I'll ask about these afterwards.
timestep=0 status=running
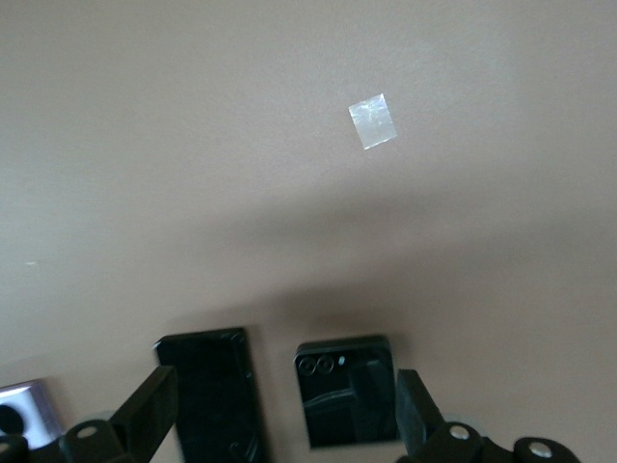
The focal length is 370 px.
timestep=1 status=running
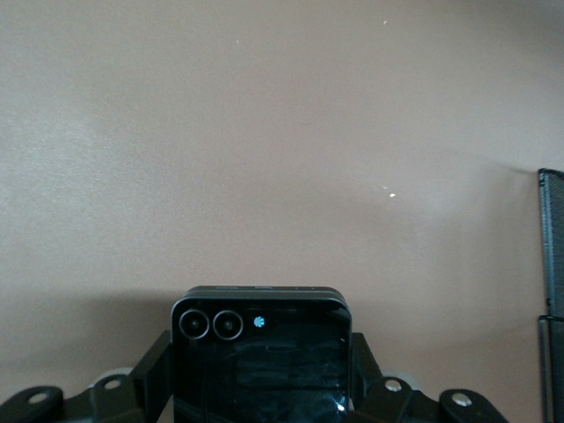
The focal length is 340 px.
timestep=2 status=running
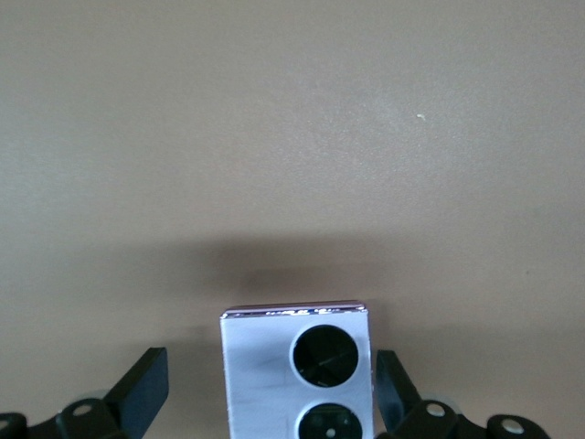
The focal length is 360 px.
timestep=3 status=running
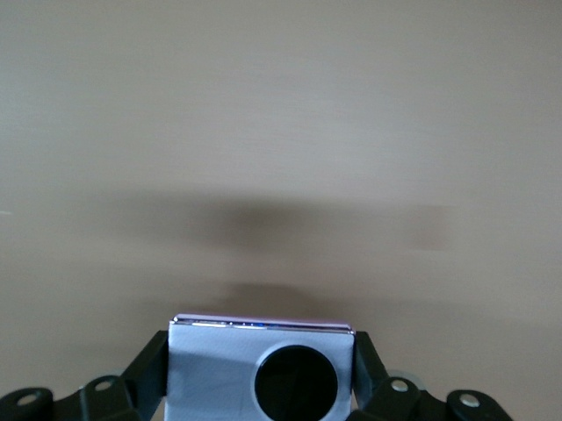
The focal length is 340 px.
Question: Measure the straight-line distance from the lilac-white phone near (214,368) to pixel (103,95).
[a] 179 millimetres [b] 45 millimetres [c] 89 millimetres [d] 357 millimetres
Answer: a

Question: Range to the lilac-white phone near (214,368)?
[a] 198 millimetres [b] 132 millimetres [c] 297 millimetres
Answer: b

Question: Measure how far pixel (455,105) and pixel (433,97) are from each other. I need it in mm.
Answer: 15 millimetres

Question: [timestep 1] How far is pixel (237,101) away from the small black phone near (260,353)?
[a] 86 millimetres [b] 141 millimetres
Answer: b

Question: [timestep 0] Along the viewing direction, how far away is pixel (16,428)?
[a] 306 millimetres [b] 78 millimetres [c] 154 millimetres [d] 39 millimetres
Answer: a

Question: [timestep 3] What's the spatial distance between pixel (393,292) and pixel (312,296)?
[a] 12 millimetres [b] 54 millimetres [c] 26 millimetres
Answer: b

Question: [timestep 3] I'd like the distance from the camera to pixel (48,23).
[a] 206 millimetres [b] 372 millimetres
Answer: a

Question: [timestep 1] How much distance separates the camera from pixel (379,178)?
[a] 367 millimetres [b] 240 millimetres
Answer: b

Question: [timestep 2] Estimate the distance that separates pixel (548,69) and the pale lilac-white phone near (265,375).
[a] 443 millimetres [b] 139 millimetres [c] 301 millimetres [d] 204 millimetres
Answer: d

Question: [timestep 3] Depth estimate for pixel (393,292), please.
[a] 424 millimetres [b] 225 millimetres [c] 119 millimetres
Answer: b

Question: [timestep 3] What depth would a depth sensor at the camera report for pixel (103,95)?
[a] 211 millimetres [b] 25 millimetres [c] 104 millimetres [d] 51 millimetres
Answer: a

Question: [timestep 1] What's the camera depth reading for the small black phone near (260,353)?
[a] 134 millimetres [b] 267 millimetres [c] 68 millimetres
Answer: a

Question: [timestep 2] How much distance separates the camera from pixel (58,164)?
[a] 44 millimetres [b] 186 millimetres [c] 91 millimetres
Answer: b

